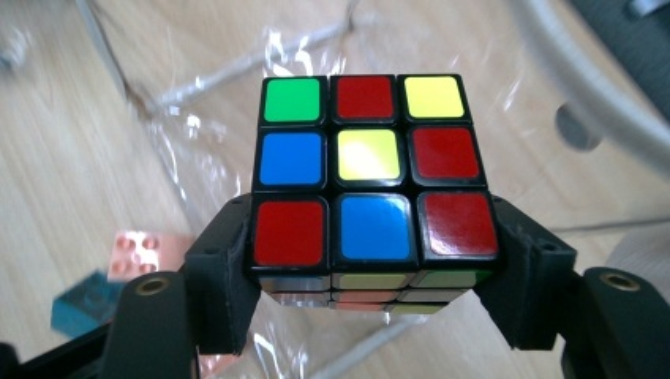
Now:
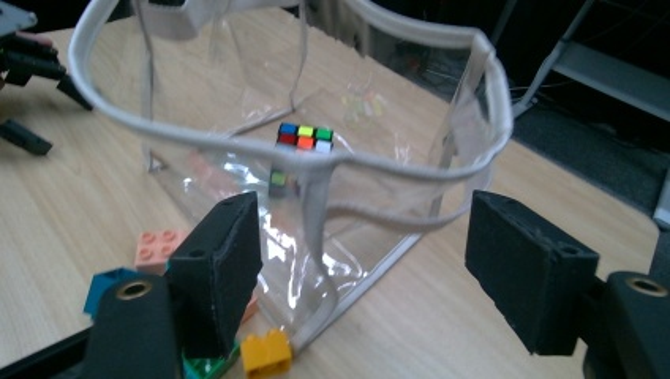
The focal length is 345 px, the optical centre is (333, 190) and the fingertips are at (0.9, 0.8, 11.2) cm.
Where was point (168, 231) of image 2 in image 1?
[148, 237]
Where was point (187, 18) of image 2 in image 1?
out of view
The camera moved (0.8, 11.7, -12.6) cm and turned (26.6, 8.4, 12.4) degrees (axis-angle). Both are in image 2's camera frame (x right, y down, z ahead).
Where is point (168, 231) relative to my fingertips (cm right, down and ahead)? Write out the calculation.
Match in image 1: (148, 237)
Lens distortion: small
Corrected for the turn = (148, 237) rotated by (-26.6, -8.4, -12.4) degrees = (59, 509)
Parallax in y = 509 - 231 = 278 px
Pixels from centre = 509 - 190 = 319 px
Depth = (focal length × move down - pixels from centre × move ahead) / parallax = (345 × 11.7 - 319 × (-12.6)) / 278 = (4036.5 - (-4019.4)) / 278 = 8055.9 / 278 = 29.0 cm
Right of the camera = (x - centre x) × depth / focal length = (168 - 333) × 29.0 / 345 = -13.9 cm
Down from the camera = (y - centre y) × depth / focal length = (231 - 190) × 29.0 / 345 = 3.4 cm
Offset = (right, down, depth) - fingertips = (-13.9, 3.4, 29.0) - (0.9, 0.8, 11.2) = (-14.8, 2.6, 17.8) cm
Would closing now pinch that exact spot? no
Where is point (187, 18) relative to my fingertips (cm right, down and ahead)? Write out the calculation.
Match in image 1: out of view, so can't triangulate
Estimated depth ≈ 24.0 cm
Right of the camera ≈ -10.3 cm
Down from the camera ≈ -12.2 cm
Offset = (right, down, depth) - fingertips = (-10.3, -12.2, 24.0) - (0.9, 0.8, 11.2) = (-11.2, -13.0, 12.8) cm
Would closing now pinch that exact spot? no
